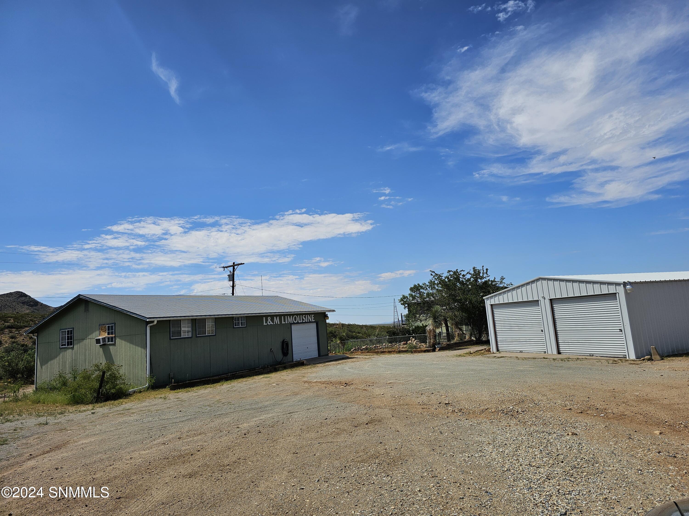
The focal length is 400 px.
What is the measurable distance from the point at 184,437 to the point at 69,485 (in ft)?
7.03

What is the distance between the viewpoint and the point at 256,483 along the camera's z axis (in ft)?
16.0

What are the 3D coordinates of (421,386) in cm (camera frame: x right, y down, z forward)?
(212, 355, 1112)

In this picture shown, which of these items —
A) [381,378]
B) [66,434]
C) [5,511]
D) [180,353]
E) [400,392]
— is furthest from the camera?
[180,353]

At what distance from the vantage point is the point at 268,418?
328 inches

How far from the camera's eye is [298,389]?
40.4 feet

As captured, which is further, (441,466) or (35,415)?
(35,415)

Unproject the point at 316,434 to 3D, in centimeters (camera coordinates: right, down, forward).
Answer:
(-47, 299, 680)

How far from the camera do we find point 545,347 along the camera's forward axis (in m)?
18.7

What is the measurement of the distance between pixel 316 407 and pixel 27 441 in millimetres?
5755

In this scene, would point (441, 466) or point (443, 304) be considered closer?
point (441, 466)

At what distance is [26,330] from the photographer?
64.1 feet

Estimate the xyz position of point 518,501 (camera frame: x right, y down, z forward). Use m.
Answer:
(1.77, 2.48, 4.08)

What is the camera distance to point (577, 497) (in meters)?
4.09

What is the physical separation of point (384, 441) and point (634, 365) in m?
11.9

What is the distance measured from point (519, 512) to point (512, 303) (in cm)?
1797

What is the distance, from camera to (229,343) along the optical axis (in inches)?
744

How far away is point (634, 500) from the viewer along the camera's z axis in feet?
12.9

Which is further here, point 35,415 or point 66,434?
point 35,415

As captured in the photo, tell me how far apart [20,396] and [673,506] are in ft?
70.2

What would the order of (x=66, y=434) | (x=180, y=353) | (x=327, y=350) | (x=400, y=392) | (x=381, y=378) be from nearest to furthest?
(x=66, y=434) → (x=400, y=392) → (x=381, y=378) → (x=180, y=353) → (x=327, y=350)

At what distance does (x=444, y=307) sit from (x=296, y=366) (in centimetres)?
1355

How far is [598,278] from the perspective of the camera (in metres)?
18.3
